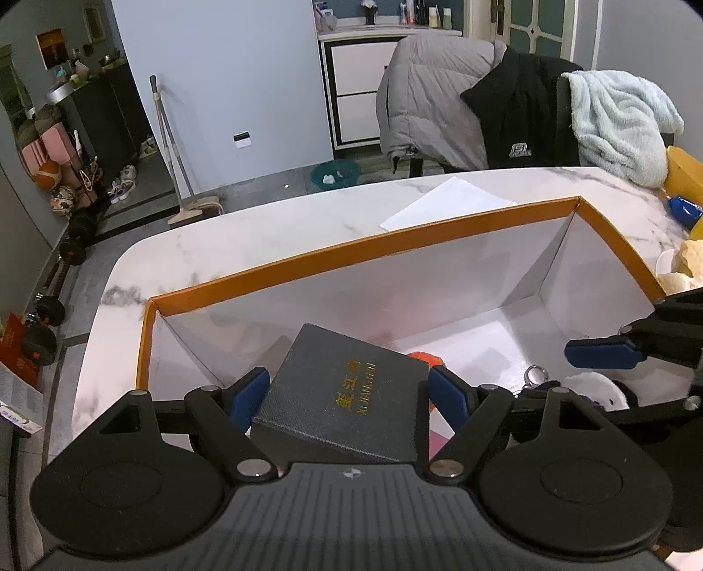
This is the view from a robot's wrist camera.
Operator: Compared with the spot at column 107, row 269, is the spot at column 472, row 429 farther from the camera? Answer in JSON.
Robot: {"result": false}
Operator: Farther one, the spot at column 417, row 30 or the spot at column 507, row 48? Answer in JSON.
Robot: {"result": "spot at column 417, row 30"}
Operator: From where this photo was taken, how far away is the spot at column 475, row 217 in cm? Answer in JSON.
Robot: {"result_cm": 18}
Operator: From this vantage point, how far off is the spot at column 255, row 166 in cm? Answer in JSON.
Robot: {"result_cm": 165}
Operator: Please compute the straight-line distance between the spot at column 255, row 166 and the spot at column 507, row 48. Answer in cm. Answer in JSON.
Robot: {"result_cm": 143}
